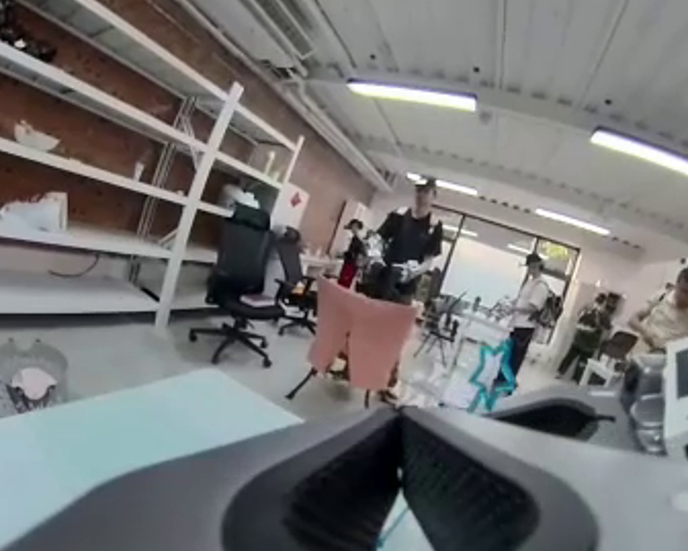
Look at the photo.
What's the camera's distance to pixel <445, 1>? 156.5 cm.
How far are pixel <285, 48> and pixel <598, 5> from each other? 240.2 cm.
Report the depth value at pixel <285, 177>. 303.9 cm.
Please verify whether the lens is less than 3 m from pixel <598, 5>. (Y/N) Y.
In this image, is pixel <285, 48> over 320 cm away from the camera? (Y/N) N.
